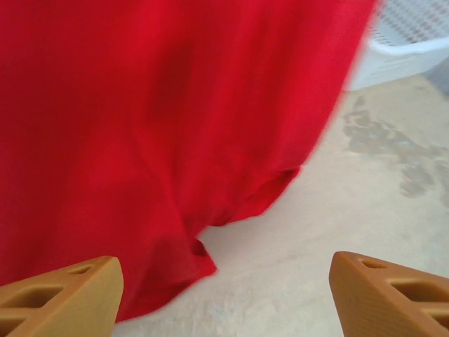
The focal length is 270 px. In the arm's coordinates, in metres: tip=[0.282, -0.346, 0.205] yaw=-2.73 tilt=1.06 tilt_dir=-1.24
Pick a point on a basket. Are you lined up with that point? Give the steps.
Basket: at (410, 48)
Going straight down, the gripper lands at: (193, 319)
Error right in the picture ~ 0.234 m
Error up in the picture ~ 0.279 m
Picture right, in the arm's axes = (cos(yaw), sin(yaw)) = (cos(-2.73), sin(-2.73)) = (-0.916, -0.400)
Picture up, in the arm's axes = (-sin(yaw), cos(yaw)) = (0.400, -0.916)
Move = error right * picture right + error up * picture up = 0.234 * (-0.916, -0.400) + 0.279 * (0.400, -0.916) = (-0.103, -0.349) m
Goal = tip + move = (0.282, -0.346) + (-0.103, -0.349) = (0.179, -0.695) m
Distance to move = sqrt((-0.103)**2 + (-0.349)**2) = 0.364 m
Lined up (within 0.02 m)? 0.364 >= 0.02, so no
